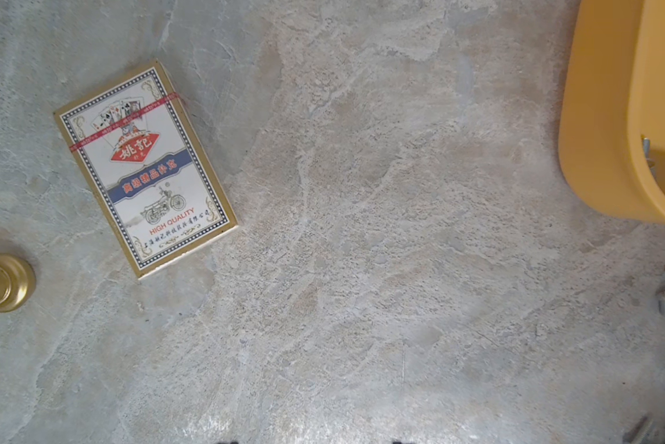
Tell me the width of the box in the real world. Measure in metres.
0.056
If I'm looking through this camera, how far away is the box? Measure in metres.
0.192
